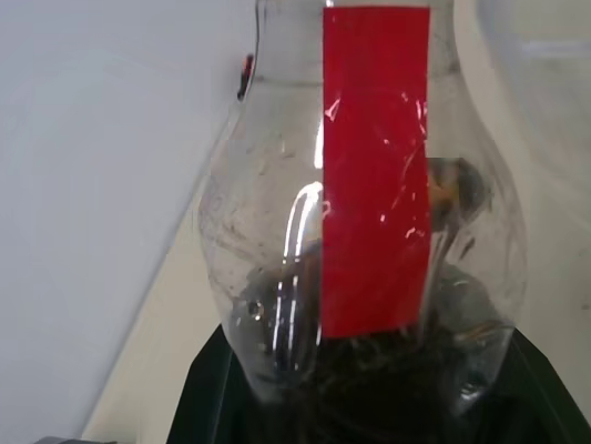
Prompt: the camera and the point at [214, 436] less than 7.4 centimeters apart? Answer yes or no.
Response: Yes.

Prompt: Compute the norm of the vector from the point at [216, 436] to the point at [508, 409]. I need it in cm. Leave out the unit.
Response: 4.3

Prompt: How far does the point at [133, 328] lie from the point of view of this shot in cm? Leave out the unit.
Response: 56.9

